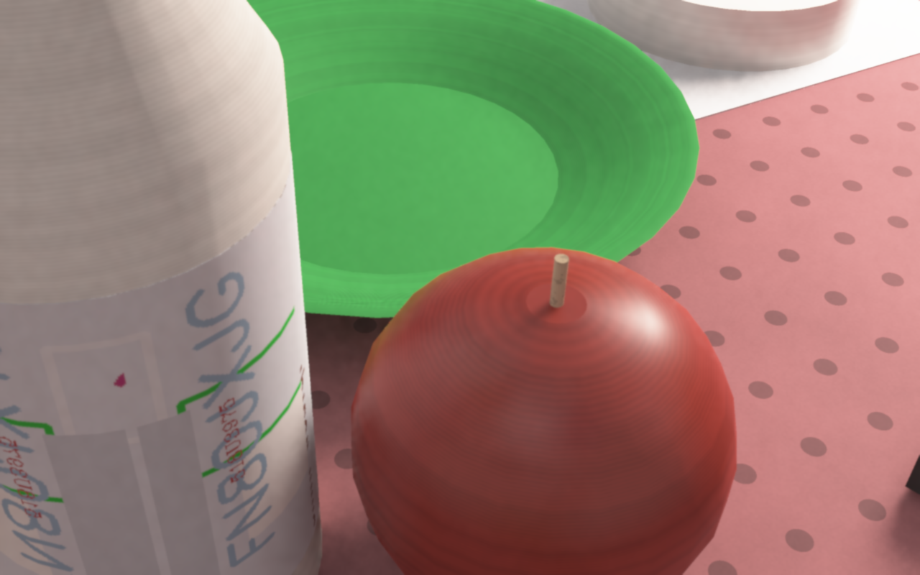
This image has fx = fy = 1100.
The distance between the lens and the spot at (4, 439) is 16.6 centimeters.
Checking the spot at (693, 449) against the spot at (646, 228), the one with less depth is the spot at (693, 449).
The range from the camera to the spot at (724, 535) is 24.4 centimeters.
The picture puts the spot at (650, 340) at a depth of 19.4 centimeters.
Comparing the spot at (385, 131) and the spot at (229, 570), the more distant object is the spot at (385, 131).
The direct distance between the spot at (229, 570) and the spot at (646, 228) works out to 14.5 centimeters.
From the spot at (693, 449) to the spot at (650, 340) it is 2.0 centimeters.
